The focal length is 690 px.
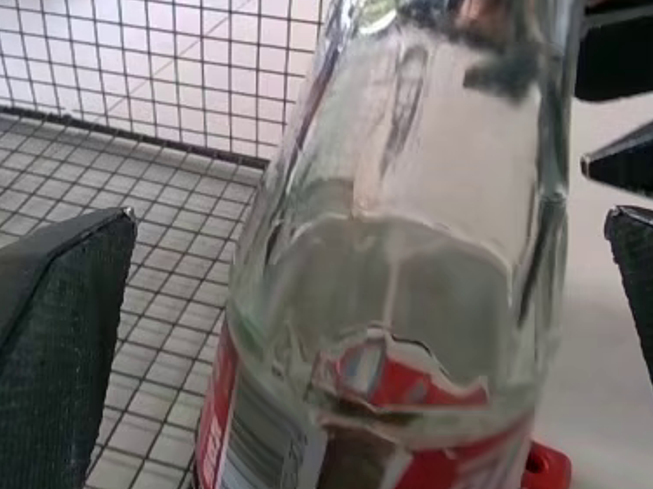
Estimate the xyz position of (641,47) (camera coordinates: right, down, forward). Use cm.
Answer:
(9.1, -5.7, 19.7)

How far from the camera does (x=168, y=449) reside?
20.2cm

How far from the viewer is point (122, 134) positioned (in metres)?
0.33

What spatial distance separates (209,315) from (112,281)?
16.0cm

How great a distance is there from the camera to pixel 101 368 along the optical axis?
0.295ft

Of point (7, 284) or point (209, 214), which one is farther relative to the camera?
point (209, 214)

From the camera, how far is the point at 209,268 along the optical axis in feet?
0.88

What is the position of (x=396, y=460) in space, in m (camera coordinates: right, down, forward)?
(0.008, 0.026, 0.088)

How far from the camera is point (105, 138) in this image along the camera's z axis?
33.4 cm

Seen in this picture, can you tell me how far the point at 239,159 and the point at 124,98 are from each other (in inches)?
3.49

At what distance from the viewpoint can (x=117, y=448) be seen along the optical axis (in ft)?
0.66

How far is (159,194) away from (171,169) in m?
0.02

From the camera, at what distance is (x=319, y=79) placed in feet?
0.28

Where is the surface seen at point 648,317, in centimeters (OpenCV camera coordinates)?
(4.1, 0.9, 9.0)

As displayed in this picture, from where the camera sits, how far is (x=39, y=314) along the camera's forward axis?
0.07 m

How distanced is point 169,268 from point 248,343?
0.19 meters

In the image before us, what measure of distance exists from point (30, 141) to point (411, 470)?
29.1cm

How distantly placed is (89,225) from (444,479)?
2.12 inches

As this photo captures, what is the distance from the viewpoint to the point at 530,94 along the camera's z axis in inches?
3.07
